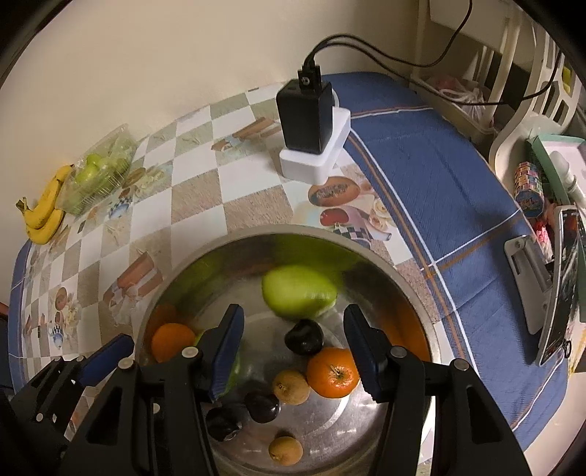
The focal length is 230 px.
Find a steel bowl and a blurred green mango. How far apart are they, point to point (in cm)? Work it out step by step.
Steel bowl: pixel (370, 256), depth ≈ 15.1 cm
Blurred green mango: pixel (299, 290), depth ≈ 14.8 cm
Difference across the image ≈ 5.5 cm
Depth difference = 15.1 - 14.8 = 0.3 cm
Total distance = sqrt(difference across the image^2 + depth difference^2) = sqrt(5.5^2 + 0.3^2) = 5.5 cm
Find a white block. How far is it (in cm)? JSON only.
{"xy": [306, 164], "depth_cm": 20.1}
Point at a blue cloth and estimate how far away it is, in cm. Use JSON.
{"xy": [439, 175], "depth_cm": 20.9}
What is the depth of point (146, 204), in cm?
24.5
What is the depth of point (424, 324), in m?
0.126
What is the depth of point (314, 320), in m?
0.169
